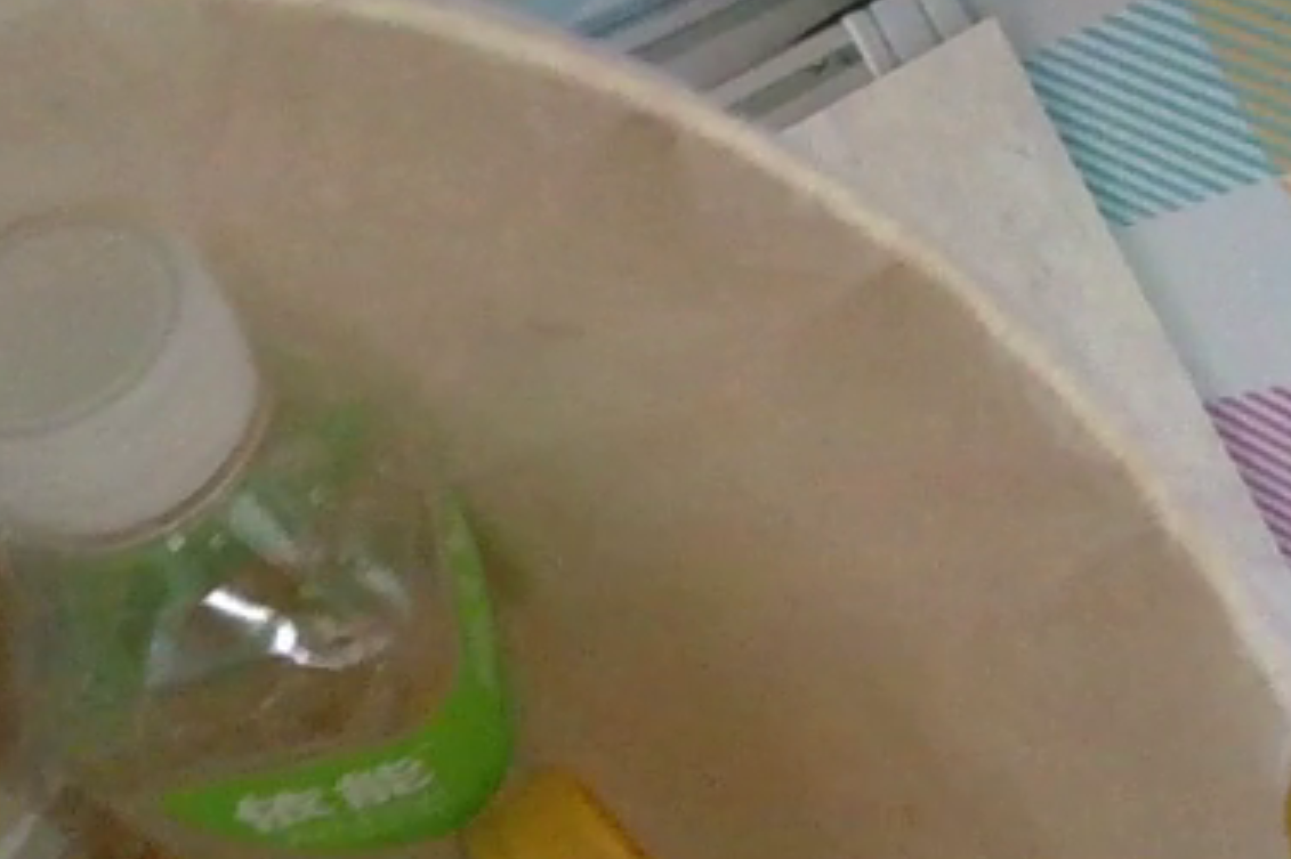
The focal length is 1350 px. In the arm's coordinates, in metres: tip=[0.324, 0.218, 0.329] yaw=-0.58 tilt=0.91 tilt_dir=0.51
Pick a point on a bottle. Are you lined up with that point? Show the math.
Bottle: at (251, 610)
Where the gripper would land if it went straight down: (245, 739)
Gap right in the picture ~ -0.003 m
Gap up in the picture ~ 0.016 m
Picture right, in the arm's axes = (cos(yaw), sin(yaw)) = (cos(-0.58), sin(-0.58)) = (0.836, -0.548)
Picture up, in the arm's axes = (-sin(yaw), cos(yaw)) = (0.548, 0.836)
Move = gap right * picture right + gap up * picture up = -0.003 * (0.836, -0.548) + 0.016 * (0.548, 0.836) = (0.006, 0.015) m
Target = tip + move = (0.324, 0.218) + (0.006, 0.015) = (0.330, 0.233) m
Distance to move = sqrt(0.006**2 + 0.015**2) = 0.016 m
Lined up (within 0.02 m)? 0.016 < 0.02, so yes
